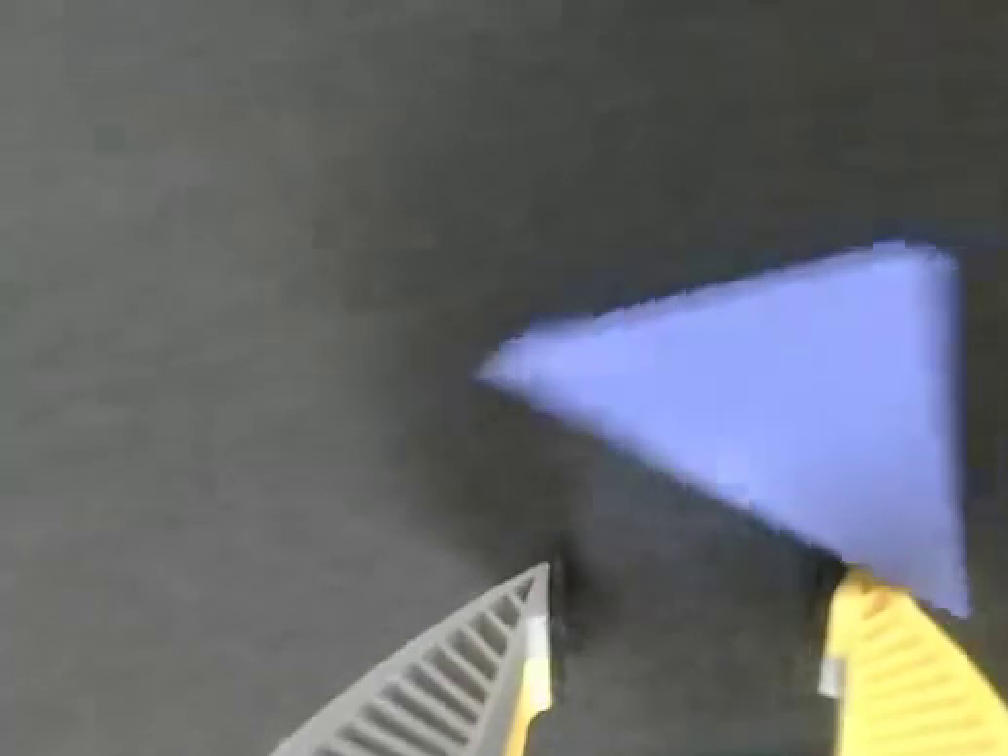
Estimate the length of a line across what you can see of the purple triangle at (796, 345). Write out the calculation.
True size ≈ 3.0 cm
Edge pixels: (721, 497), (841, 254)
Size in pixels = √((841 - 721)² + (497 - 254)²) = 271 px
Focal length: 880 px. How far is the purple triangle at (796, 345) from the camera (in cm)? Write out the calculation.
Distance from the camera = focal length × true size / size in pixels = 880 × 3.0 / 271 = 9.7 cm
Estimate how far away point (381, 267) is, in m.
0.09
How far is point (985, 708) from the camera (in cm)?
9.4
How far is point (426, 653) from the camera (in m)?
0.10
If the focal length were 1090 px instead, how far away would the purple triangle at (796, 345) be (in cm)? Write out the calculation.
Distance from the camera = focal length × true size / size in pixels = 1090 × 3.0 / 271 = 12.1 cm
